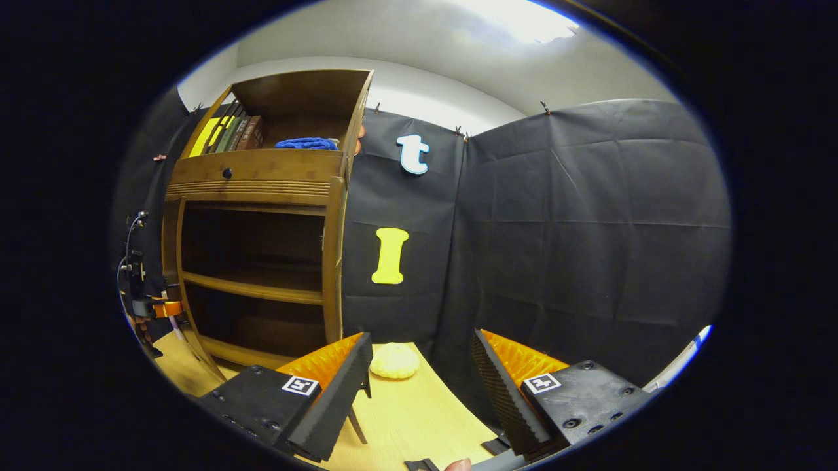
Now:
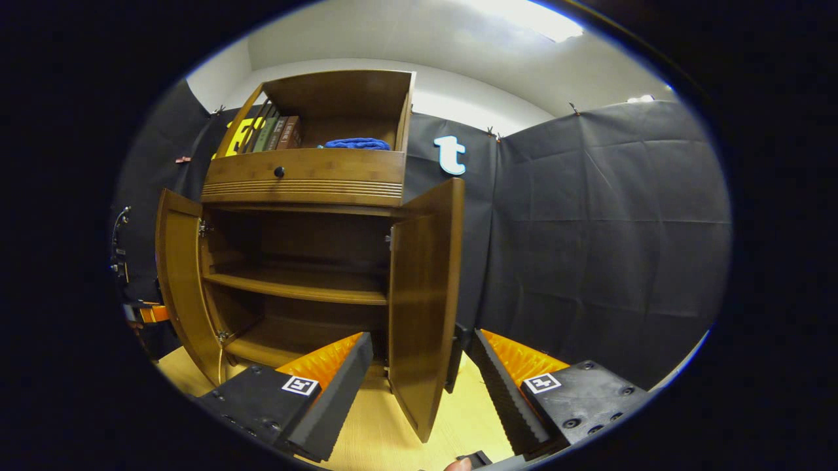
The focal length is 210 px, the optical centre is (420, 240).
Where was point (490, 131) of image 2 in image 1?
[457, 130]
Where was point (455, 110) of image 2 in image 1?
[426, 110]
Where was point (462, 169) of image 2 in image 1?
[424, 168]
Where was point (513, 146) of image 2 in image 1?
[480, 145]
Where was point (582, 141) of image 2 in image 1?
[550, 140]
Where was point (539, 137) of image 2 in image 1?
[506, 136]
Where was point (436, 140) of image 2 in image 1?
[399, 139]
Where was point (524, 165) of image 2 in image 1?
[488, 165]
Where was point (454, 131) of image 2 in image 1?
[419, 130]
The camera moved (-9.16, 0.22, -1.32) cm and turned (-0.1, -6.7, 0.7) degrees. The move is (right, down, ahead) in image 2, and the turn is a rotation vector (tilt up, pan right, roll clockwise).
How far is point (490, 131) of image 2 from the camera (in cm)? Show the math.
Match in image 1: (457, 130)
Lens distortion: too large to triangulate
Depth by eye ≈ 124.4 cm
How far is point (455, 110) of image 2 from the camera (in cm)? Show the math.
Match in image 1: (426, 110)
Lens distortion: too large to triangulate
Depth by eye ≈ 120.0 cm
